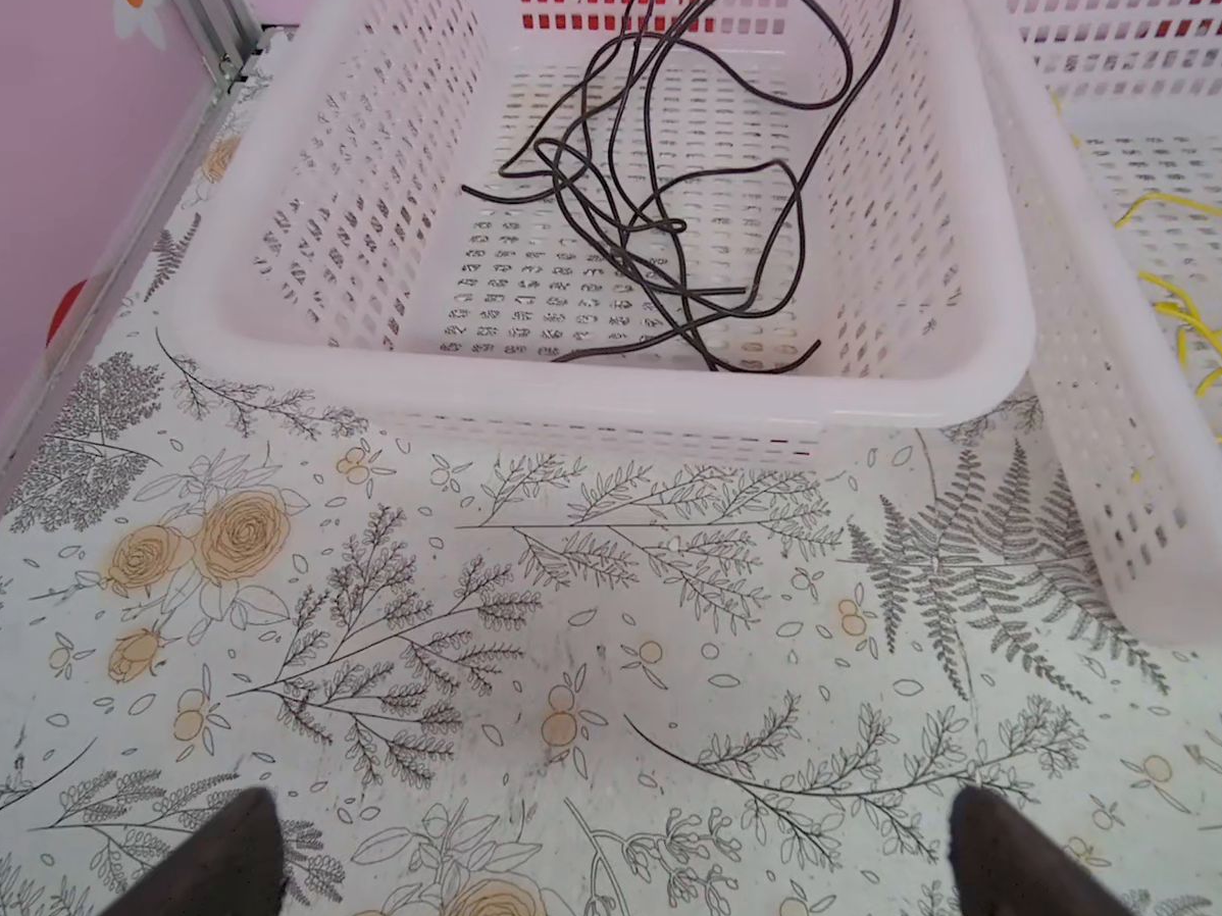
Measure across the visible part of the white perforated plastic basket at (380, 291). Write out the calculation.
True size ≈ 26.4 cm
Opposite edges: (248, 136), (995, 145)
Apparent size = sqrt((995 - 248)^2 + (145 - 136)^2) = 747 px
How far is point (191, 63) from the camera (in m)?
0.492
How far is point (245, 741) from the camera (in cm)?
25.2
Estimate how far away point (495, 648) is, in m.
0.264
